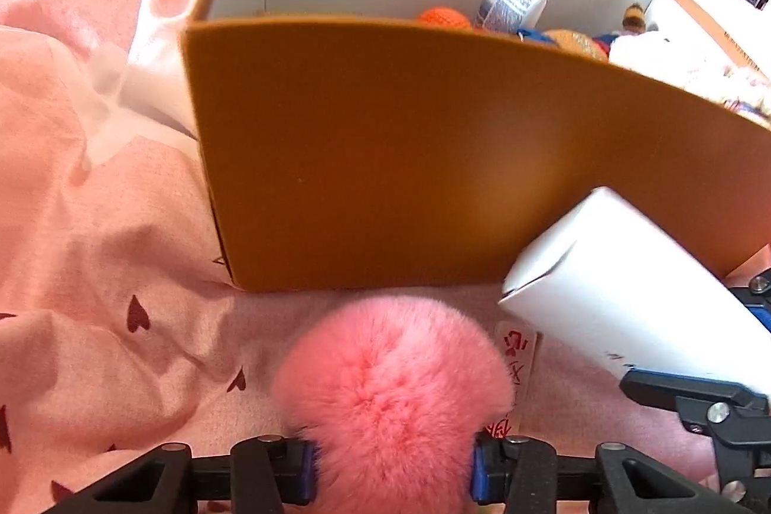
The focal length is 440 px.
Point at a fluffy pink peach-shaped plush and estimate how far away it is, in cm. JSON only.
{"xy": [394, 400], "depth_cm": 11.3}
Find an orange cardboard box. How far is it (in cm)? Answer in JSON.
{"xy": [423, 158], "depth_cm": 12.1}
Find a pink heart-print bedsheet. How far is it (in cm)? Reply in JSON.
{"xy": [69, 252], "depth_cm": 13.4}
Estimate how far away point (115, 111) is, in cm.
19.5
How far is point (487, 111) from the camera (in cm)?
10.7
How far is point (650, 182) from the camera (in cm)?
13.9
